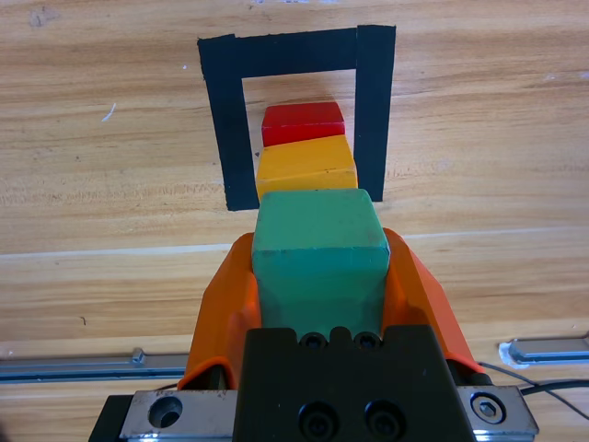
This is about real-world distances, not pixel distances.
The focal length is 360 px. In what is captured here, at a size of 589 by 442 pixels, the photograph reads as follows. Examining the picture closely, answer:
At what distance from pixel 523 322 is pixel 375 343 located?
28.4 cm

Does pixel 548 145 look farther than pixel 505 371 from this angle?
No

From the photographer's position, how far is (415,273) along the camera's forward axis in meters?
0.11

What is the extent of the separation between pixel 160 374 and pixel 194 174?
0.19 m

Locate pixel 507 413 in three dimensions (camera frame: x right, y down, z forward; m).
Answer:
(0.043, 0.038, 0.072)

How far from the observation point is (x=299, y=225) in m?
0.12

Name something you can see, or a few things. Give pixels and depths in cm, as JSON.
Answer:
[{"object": "yellow cube", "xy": [306, 165], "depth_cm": 14.9}, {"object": "green cube", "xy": [317, 246], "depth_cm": 10.9}]

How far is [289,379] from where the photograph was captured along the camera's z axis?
69 millimetres

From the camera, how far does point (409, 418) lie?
62 mm

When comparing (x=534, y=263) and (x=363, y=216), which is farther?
(x=534, y=263)

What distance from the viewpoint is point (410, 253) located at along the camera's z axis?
117 millimetres

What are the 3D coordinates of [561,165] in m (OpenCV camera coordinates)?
(0.167, -0.037, 0.223)

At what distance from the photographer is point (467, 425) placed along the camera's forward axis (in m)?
0.06

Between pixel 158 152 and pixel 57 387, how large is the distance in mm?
280

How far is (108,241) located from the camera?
0.26 m

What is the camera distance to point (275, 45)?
0.619 ft

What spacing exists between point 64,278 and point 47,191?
2.96 inches

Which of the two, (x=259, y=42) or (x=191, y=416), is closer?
(x=191, y=416)
